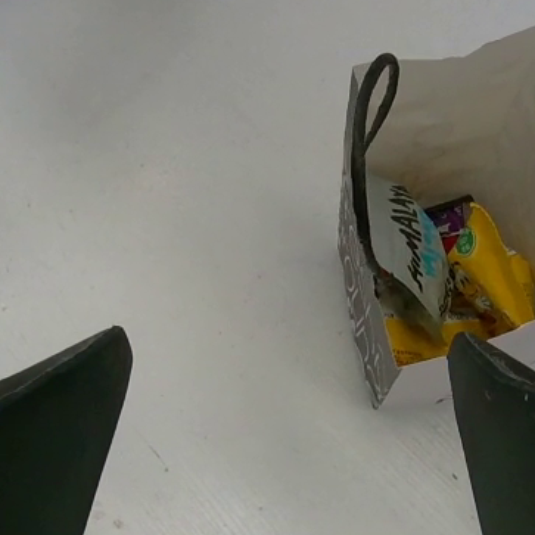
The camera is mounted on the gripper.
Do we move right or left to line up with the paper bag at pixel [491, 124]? right
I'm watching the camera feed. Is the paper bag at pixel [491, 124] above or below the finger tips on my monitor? above
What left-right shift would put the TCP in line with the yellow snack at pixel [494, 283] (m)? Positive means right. +0.091
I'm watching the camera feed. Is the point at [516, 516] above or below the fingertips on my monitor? below
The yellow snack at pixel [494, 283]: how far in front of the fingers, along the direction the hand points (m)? 0.091
